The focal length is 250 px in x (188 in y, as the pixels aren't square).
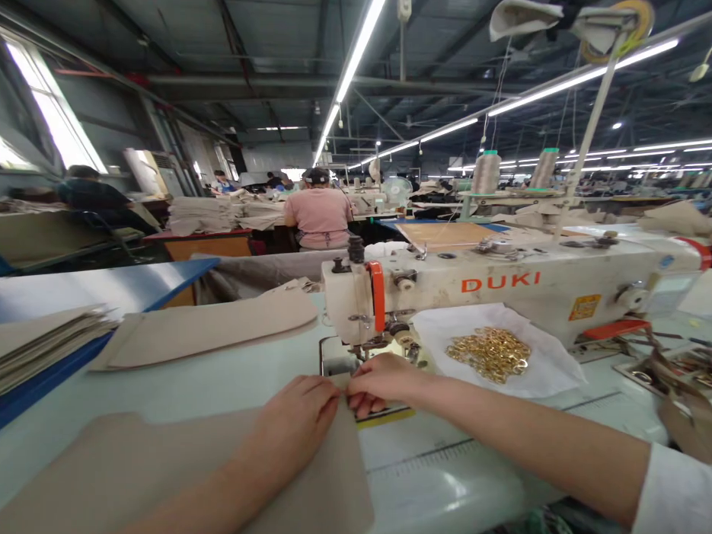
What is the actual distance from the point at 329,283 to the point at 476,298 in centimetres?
17.2

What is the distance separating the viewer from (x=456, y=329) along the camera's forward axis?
1.417 ft

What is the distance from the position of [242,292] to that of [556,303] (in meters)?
1.145

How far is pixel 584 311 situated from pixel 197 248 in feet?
6.276

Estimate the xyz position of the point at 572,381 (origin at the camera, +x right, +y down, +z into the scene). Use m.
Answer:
(0.271, 0.191, 0.271)

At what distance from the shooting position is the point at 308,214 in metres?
1.597

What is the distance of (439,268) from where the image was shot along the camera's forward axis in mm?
257

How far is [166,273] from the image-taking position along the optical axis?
106.50 inches

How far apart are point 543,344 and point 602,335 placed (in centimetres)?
8.8

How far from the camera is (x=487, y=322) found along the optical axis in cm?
43.7

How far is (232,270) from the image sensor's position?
42.69 inches

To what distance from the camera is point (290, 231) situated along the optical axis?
2.117 meters

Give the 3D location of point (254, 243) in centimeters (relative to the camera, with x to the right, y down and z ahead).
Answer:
(-63.8, -20.6, 170.2)

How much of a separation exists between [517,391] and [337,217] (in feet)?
4.943

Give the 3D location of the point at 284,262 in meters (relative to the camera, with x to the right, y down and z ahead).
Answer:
(-0.286, -0.028, 1.071)

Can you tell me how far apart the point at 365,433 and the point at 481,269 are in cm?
27.1

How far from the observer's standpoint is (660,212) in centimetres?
96.3

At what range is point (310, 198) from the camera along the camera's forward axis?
1583 mm

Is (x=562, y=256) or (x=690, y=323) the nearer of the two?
(x=562, y=256)
